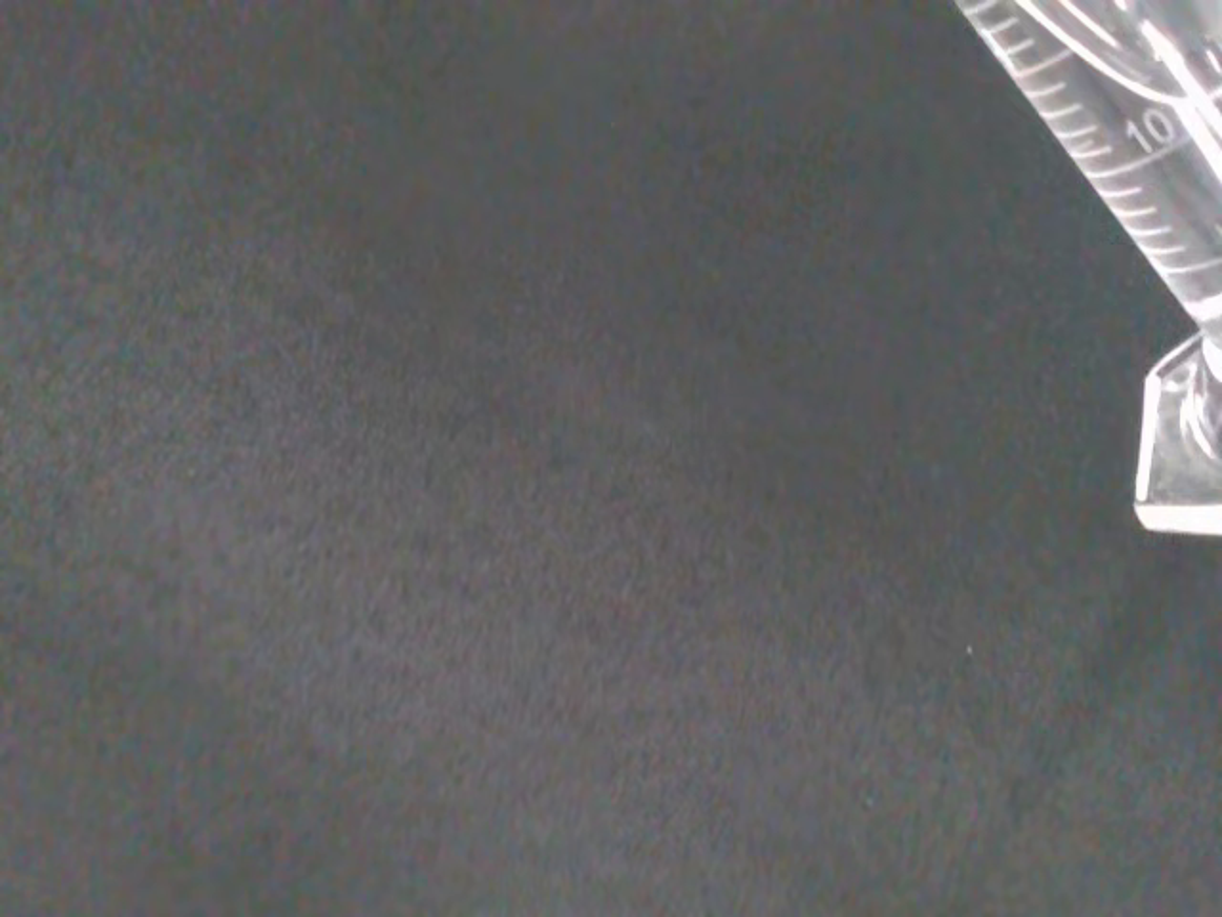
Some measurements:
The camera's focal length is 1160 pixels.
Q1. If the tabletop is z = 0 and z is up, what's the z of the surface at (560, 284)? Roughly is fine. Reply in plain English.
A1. Measured up from the tabletop, the surface at (560, 284) is at 0 millimeters.

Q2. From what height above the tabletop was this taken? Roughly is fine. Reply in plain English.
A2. The lens's height over the tabletop is 264 millimeters.

